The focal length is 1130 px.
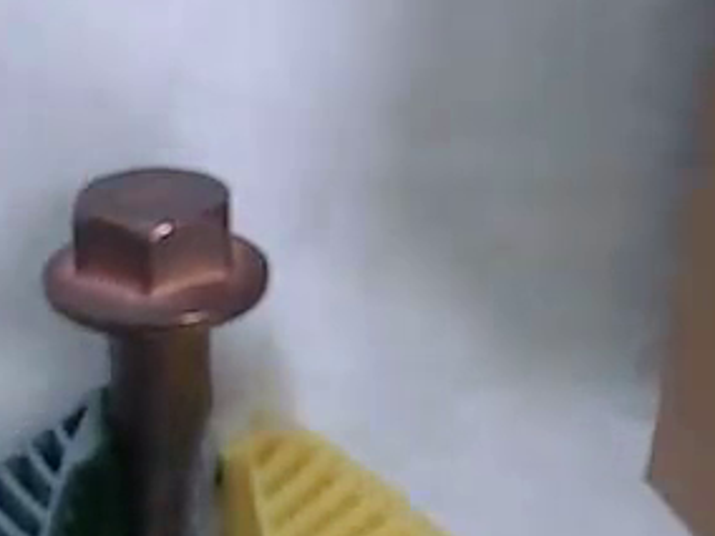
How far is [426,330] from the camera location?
134mm

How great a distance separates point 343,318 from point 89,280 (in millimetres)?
35

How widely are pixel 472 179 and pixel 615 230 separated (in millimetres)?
17

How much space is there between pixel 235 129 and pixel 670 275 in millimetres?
51

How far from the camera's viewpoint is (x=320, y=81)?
0.125 metres

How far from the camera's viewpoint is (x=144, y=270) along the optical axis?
0.340 feet

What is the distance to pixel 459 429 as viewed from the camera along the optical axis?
0.449 ft

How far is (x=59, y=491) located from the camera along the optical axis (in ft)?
0.351

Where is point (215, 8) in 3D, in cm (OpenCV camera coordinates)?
(-1.5, -2.8, 12.2)

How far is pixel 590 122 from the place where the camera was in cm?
12.9

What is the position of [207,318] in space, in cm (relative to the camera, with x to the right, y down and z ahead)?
(-1.4, 0.5, 10.6)

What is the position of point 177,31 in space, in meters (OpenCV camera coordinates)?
(-0.020, -0.026, 0.122)

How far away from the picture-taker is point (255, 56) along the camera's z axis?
0.124 m

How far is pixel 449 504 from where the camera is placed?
0.457ft

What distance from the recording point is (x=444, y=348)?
0.134 metres

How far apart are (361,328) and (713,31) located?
0.050 meters

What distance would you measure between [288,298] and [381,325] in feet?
0.037
